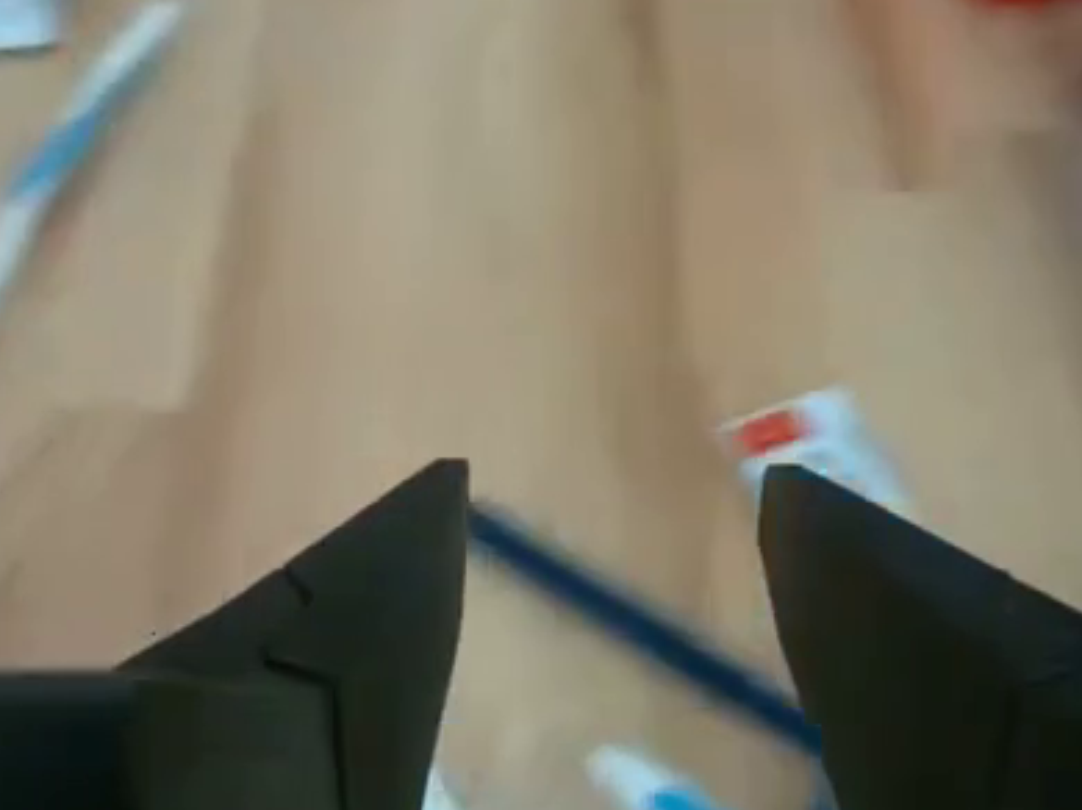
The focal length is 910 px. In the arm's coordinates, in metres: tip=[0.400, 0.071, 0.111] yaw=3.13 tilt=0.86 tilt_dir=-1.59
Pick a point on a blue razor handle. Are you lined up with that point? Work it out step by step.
Blue razor handle: pixel (636, 628)
Spot straight below the gripper: (591, 668)
Offset right in the picture ≈ 0.011 m
Offset up in the picture ≈ 0.009 m
Picture right, in the arm's axes = (cos(yaw), sin(yaw)) = (cos(3.13), sin(3.13)) = (-1.000, 0.012)
Picture up, in the arm's axes = (-sin(yaw), cos(yaw)) = (-0.012, -1.000)
Move = offset right × picture right + offset up × picture up = 0.011 × (-1.000, 0.012) + 0.009 × (-0.012, -1.000) = (-0.011, -0.009) m
Target = tip + move = (0.400, 0.071) + (-0.011, -0.009) = (0.389, 0.062) m
Length of the move = √((-0.011)² + (-0.009)²) = 0.014 m
Lined up (within 0.02 m)? 0.014 < 0.02, so yes
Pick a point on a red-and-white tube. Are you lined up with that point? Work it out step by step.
Red-and-white tube: pixel (803, 436)
Spot straight below the gripper: (591, 668)
Offset right in the picture ≈ 0.057 m
Offset up in the picture ≈ 0.058 m
Picture right, in the arm's axes = (cos(yaw), sin(yaw)) = (cos(3.13), sin(3.13)) = (-1.000, 0.012)
Picture up, in the arm's axes = (-sin(yaw), cos(yaw)) = (-0.012, -1.000)
Move = offset right × picture right + offset up × picture up = 0.057 × (-1.000, 0.012) + 0.058 × (-0.012, -1.000) = (-0.058, -0.057) m
Target = tip + move = (0.400, 0.071) + (-0.058, -0.057) = (0.342, 0.014) m
Length of the move = √((-0.058)² + (-0.057)²) = 0.081 m
Lined up (within 0.02 m)? 0.081 ≥ 0.02, so no
